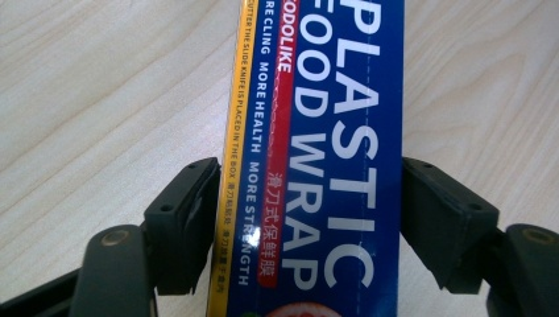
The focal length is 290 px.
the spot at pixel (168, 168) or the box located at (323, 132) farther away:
spot at pixel (168, 168)
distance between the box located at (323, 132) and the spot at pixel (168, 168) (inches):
3.1
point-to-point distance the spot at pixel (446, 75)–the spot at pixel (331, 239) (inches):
5.1
